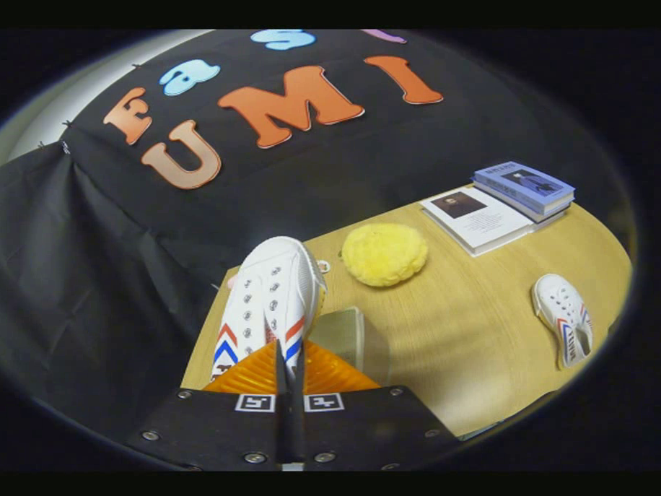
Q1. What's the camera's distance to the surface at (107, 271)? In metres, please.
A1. 0.619 metres

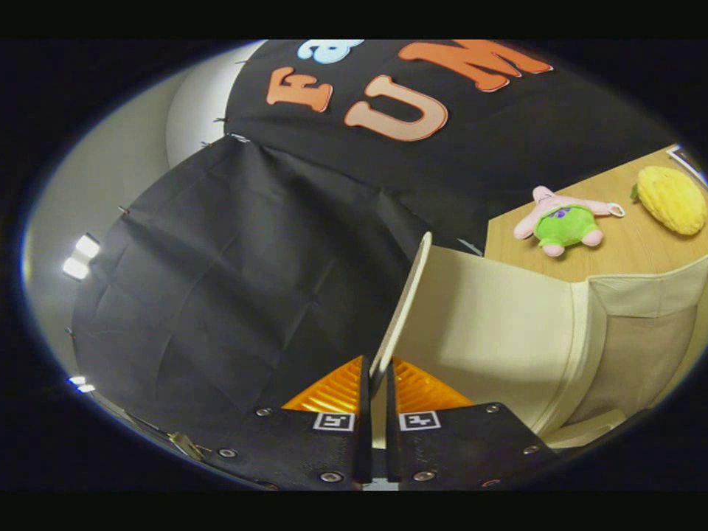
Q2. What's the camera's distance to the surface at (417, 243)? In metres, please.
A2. 0.966 metres

